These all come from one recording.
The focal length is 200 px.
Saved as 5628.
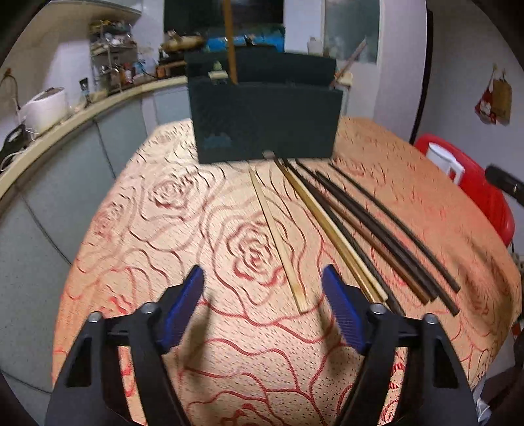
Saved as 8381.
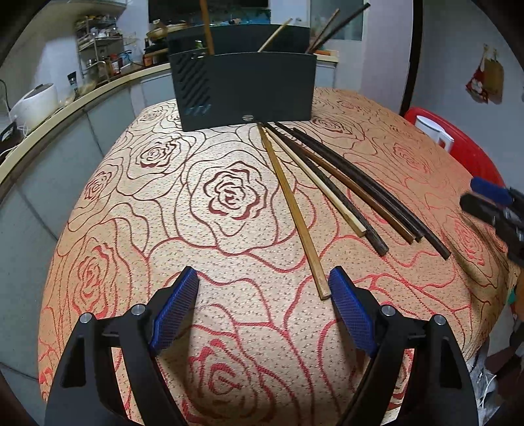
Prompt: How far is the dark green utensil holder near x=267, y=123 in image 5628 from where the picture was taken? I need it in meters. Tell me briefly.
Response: About 0.248 meters from the camera.

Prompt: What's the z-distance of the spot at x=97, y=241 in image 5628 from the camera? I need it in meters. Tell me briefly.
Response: Close to 0.170 meters.

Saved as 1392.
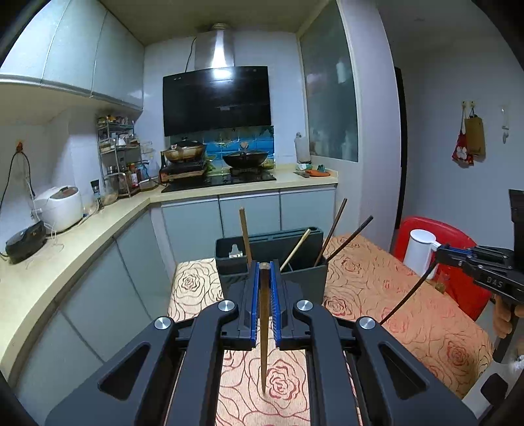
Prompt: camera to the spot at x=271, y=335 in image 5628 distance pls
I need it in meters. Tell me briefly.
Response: Around 0.118 meters.

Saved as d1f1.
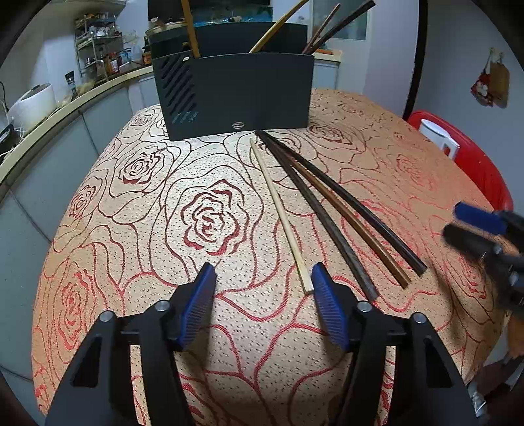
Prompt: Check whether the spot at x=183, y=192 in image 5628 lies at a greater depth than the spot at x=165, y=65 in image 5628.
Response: No

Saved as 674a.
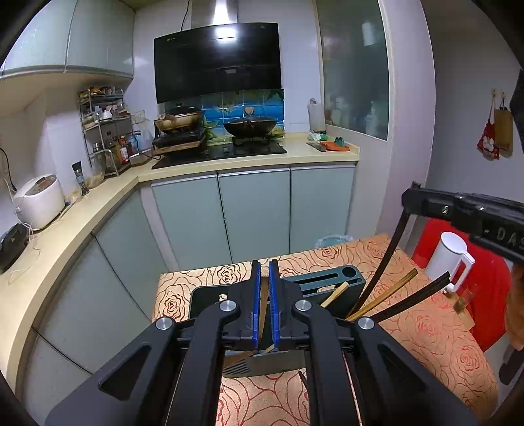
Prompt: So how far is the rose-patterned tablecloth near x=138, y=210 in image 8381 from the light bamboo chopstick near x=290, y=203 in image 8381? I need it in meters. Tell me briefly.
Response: Around 0.139 meters, point to point.

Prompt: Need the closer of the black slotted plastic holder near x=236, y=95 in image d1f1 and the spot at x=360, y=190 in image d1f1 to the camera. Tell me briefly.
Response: The spot at x=360, y=190 in image d1f1.

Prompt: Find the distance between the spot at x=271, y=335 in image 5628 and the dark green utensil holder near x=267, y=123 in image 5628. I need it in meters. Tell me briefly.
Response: Just about 0.241 meters.

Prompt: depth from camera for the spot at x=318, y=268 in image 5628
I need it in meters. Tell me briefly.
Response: Somewhere near 0.157 meters.

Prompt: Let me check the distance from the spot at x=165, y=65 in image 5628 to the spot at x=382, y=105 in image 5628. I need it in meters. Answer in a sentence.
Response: The distance is about 1.197 meters.

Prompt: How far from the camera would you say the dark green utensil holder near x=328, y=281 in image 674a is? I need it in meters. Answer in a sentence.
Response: I'd estimate 0.223 meters.

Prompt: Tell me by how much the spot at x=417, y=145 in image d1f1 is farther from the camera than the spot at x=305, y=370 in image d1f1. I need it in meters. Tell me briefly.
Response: 0.190 meters more distance.

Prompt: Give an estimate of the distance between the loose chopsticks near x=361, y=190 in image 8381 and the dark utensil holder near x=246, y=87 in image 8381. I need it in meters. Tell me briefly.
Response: Roughly 0.208 meters in a straight line.

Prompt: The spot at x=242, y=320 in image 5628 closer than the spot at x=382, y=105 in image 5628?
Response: Yes

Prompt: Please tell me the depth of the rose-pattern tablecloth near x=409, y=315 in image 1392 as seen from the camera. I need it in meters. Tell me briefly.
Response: Estimated at 0.318 meters.

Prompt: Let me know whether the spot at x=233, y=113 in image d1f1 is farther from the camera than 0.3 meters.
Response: No

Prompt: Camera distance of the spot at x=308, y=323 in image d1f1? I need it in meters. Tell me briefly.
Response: Looks like 0.104 meters.

